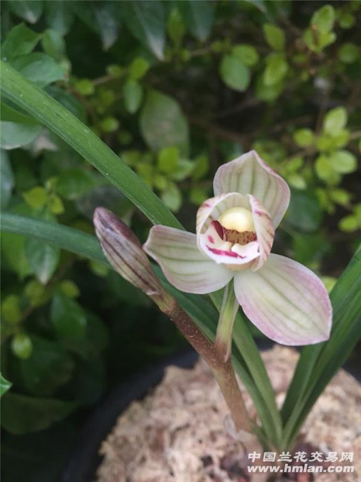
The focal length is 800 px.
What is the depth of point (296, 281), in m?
0.183
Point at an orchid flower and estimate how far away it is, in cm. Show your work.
Position in the image: (247, 254)
Endpoints: (205, 201), (314, 342)
Size in pixels = sqrt((314 - 205)^2 + (342 - 201)^2) = 178 px
Physical size ≈ 4.1 cm
Distance = focal length * physical size / size in pixels = 800 * 4.1 / 178 = 18.4 cm
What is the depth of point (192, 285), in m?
0.182
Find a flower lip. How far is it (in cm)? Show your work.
Position in the image: (227, 246)
Endpoints: (198, 235), (257, 257)
Size in pixels = sqrt((257 - 198)^2 + (257 - 235)^2) = 63 px
Physical size ≈ 1.4 cm
Distance = focal length * physical size / size in pixels = 800 * 1.4 / 63 = 17.8 cm
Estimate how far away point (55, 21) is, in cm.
25.0
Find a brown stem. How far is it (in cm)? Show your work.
Position in the image: (214, 364)
Endpoints: (174, 300), (252, 431)
Size in pixels = sqrt((252 - 174)^2 + (431 - 300)^2) = 152 px
Physical size ≈ 3.8 cm
Distance = focal length * physical size / size in pixels = 800 * 3.8 / 152 = 20.0 cm
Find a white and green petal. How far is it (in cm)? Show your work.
Position in the image: (286, 302)
Endpoints: (239, 272), (328, 333)
Size in pixels = sqrt((328 - 239)^2 + (333 - 272)^2) = 108 px
Physical size ≈ 2.5 cm
Distance = focal length * physical size / size in pixels = 800 * 2.5 / 108 = 18.5 cm
